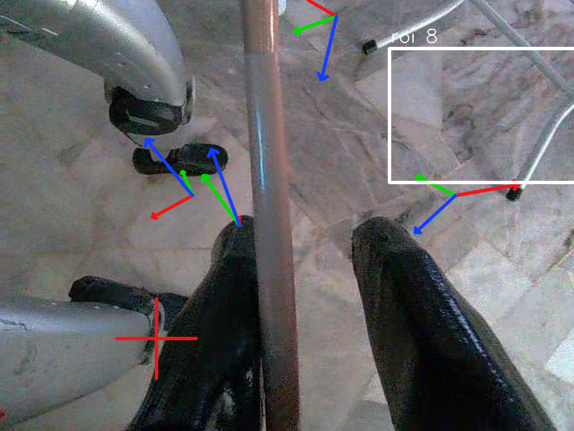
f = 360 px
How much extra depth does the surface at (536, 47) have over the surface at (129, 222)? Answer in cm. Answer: 23.1
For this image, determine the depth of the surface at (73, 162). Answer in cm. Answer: 72.5
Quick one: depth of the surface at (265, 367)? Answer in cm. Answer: 6.6
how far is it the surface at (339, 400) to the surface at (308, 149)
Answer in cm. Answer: 49.8
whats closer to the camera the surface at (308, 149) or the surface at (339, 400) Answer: surface at (339, 400)
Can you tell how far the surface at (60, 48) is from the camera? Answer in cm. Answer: 26.6
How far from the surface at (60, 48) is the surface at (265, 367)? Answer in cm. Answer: 29.7
